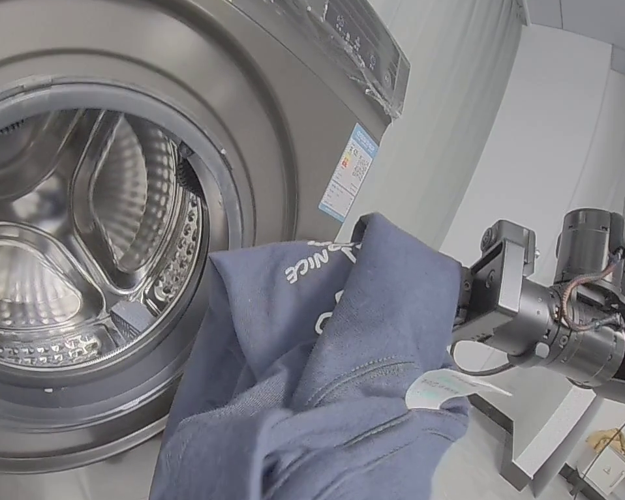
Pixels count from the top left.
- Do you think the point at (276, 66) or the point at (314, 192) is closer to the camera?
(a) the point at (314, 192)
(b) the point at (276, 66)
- (b) the point at (276, 66)
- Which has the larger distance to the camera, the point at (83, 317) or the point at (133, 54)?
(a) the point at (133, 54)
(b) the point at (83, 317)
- (b) the point at (83, 317)
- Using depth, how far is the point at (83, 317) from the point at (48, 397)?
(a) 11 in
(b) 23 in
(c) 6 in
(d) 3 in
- (a) 11 in
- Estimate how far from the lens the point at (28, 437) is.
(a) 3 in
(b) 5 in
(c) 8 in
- (c) 8 in
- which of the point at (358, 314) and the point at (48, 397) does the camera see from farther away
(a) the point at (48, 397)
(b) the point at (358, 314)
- (a) the point at (48, 397)
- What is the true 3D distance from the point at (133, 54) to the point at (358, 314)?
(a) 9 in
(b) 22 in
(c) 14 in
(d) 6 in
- (a) 9 in
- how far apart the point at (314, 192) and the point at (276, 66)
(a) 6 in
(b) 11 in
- (a) 6 in
